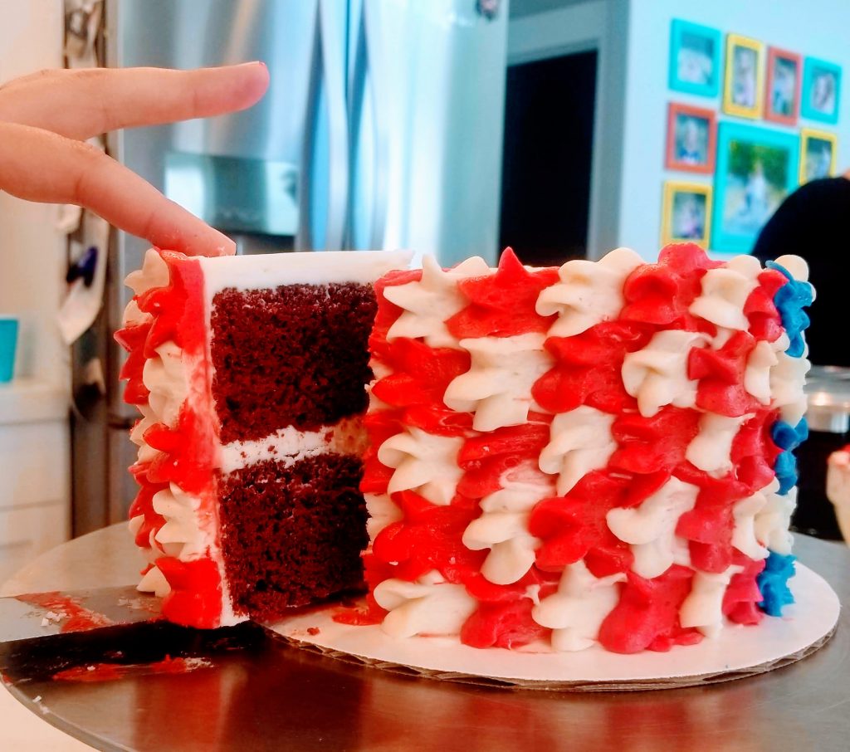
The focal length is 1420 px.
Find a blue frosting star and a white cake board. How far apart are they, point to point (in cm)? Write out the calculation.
Blue frosting star: pixel (793, 309), depth ≈ 51.7 cm
White cake board: pixel (592, 661), depth ≈ 48.3 cm
Offset in the image plane ≈ 14.4 cm
Depth offset = 51.7 − 48.3 = 3.4 cm
Straight-line distance = √(offset in the image plane² + depth offset²) = √(14.4² + 3.4²) = 14.8 cm
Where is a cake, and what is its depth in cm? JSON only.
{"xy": [476, 442], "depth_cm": 49.1}
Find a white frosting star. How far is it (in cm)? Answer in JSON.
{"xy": [499, 380], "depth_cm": 48.4}
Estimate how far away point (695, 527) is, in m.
0.497
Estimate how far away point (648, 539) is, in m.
0.488
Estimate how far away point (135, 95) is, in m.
0.517
